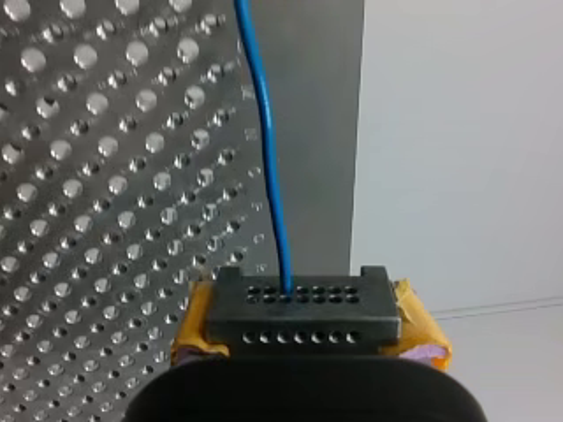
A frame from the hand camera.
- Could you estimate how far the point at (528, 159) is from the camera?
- Depth: 100.9 centimeters.
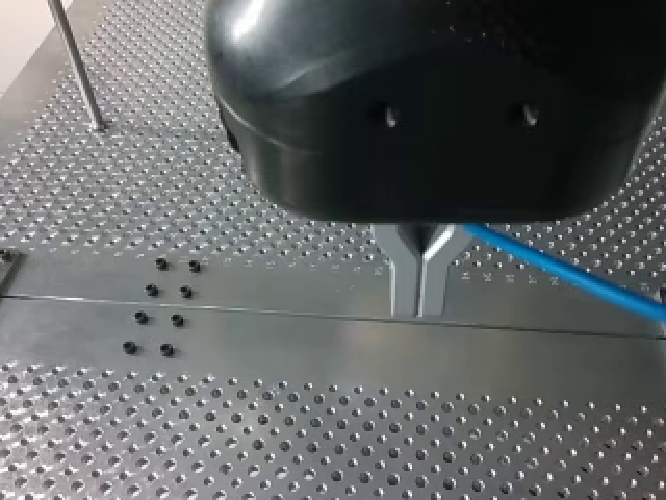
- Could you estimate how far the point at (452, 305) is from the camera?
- Depth: 54.7 centimeters.
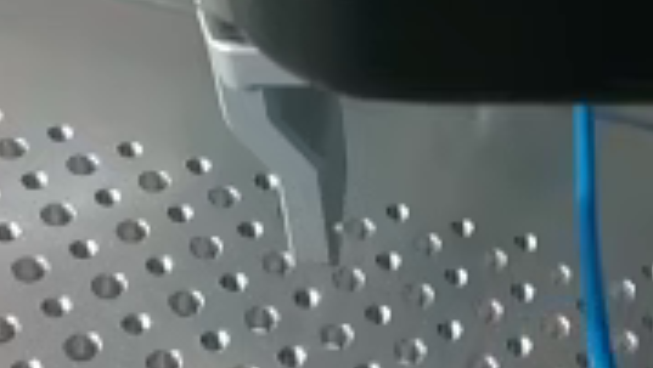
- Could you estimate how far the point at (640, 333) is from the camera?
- Depth: 31.0 centimeters.
